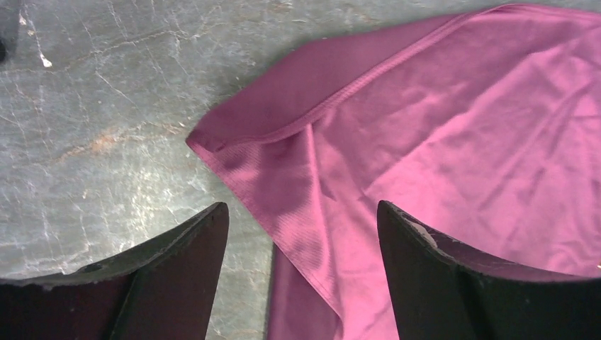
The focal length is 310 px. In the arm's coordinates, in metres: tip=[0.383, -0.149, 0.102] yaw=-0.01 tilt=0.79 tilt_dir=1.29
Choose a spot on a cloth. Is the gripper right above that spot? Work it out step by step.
Cloth: pixel (431, 115)
Going straight down, the gripper lands at: (271, 180)
Gap right in the image ≈ 0.141 m
Gap up in the image ≈ 0.051 m
Image right, in the arm's axes = (cos(yaw), sin(yaw)) = (cos(-0.01), sin(-0.01)) = (1.000, -0.010)
Image up, in the arm's axes = (-sin(yaw), cos(yaw)) = (0.010, 1.000)
Move = gap right × image right + gap up × image up = 0.141 × (1.000, -0.010) + 0.051 × (0.010, 1.000) = (0.142, 0.050) m
Target = tip + move = (0.383, -0.149) + (0.142, 0.050) = (0.525, -0.099) m
Length of the move = √(0.142² + 0.050²) = 0.151 m
Lined up (within 0.02 m)? 0.151 ≥ 0.02, so no
